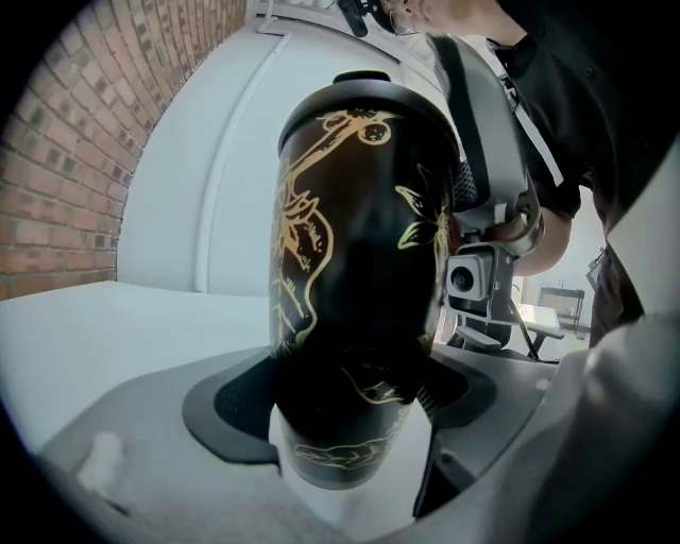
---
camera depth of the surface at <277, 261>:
7.6cm
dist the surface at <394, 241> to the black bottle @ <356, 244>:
1.5cm
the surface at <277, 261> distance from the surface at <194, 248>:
57.0cm
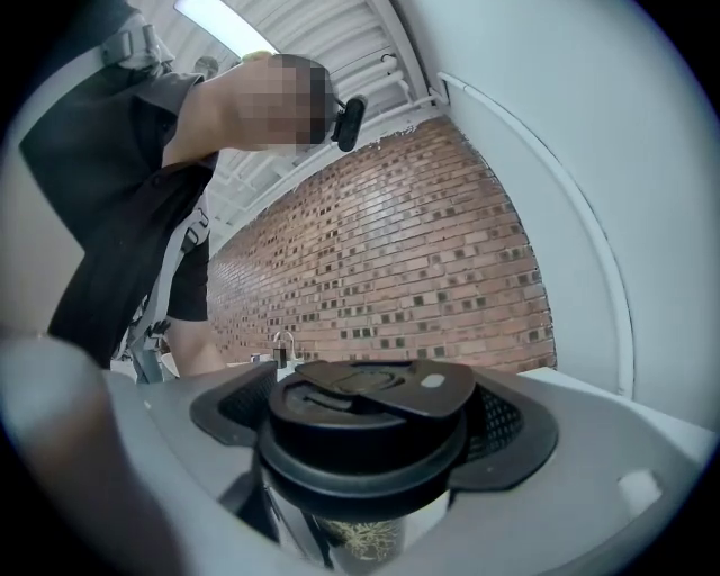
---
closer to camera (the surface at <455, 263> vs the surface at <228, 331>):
the surface at <455, 263>
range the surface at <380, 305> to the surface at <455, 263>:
40.5cm
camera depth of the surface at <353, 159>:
122.8cm
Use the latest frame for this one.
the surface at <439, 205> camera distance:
81.1cm
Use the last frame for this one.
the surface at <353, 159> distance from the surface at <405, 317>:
130.1cm
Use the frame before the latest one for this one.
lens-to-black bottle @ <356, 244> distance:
6.1cm
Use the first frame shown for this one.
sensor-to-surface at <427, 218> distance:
6.3cm
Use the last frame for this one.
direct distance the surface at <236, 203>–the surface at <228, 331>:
157.4cm
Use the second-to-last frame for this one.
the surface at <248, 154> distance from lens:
46.5cm
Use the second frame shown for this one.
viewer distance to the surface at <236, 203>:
175.1cm
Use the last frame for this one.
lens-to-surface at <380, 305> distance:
84.5cm
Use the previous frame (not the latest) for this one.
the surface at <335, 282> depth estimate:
6.2cm
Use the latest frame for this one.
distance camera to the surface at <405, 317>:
77.5cm
